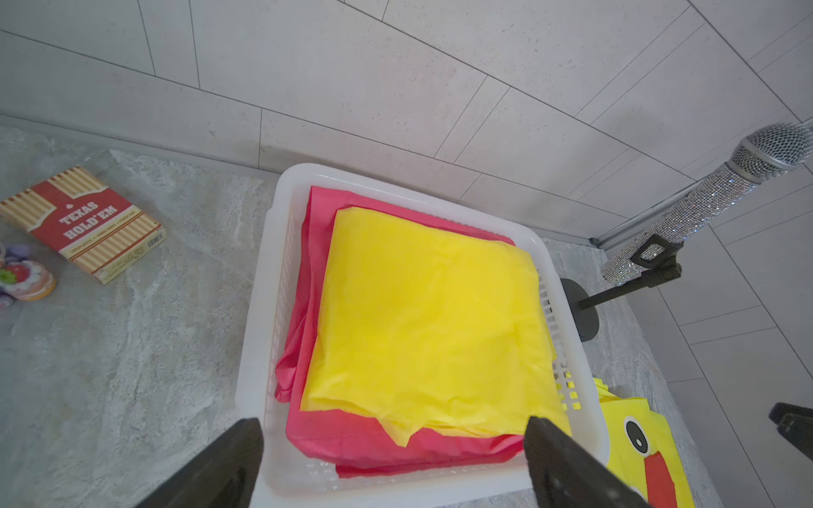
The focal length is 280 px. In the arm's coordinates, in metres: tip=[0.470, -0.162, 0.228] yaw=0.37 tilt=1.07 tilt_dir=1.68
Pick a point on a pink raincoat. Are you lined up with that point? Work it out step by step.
Pink raincoat: at (352, 443)
Spot straight below the gripper: (315, 435)
Error right in the picture ≈ 0.027 m
Error up in the picture ≈ -0.005 m
Picture right, in the arm's axes = (cos(yaw), sin(yaw)) = (cos(0.37), sin(0.37)) = (0.932, 0.362)
Picture up, in the arm's axes = (-sin(yaw), cos(yaw)) = (-0.362, 0.932)
Move = error right · picture right + error up · picture up = 0.027 · (0.932, 0.362) + (-0.005) · (-0.362, 0.932) = (0.027, 0.005) m
Target = tip + move = (0.470, -0.162) + (0.027, 0.005) = (0.497, -0.157) m
Distance to move = √(0.027² + 0.005²) = 0.027 m
Lined up (within 0.02 m)? 0.027 ≥ 0.02, so no
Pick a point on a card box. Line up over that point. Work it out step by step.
Card box: at (83, 224)
Spot straight below the gripper: (315, 435)
Error right in the picture ≈ -0.211 m
Error up in the picture ≈ 0.150 m
Picture right, in the arm's axes = (cos(yaw), sin(yaw)) = (cos(0.37), sin(0.37)) = (0.932, 0.362)
Picture up, in the arm's axes = (-sin(yaw), cos(yaw)) = (-0.362, 0.932)
Move = error right · picture right + error up · picture up = -0.211 · (0.932, 0.362) + 0.150 · (-0.362, 0.932) = (-0.251, 0.063) m
Target = tip + move = (0.470, -0.162) + (-0.251, 0.063) = (0.219, -0.099) m
Distance to move = √((-0.251)² + 0.063²) = 0.259 m
Lined up already (within 0.02 m)? 0.259 ≥ 0.02, so no
